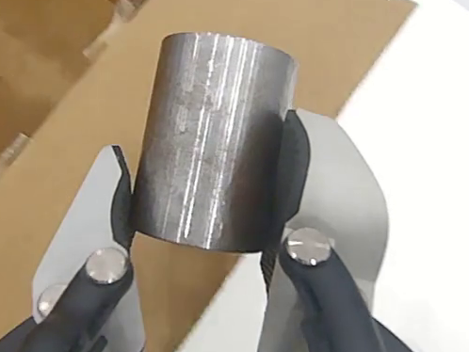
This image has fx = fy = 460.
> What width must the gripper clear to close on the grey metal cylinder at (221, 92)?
1.3 inches.
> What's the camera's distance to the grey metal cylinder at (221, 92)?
4.2 inches.
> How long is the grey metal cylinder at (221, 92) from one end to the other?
1.9 inches.
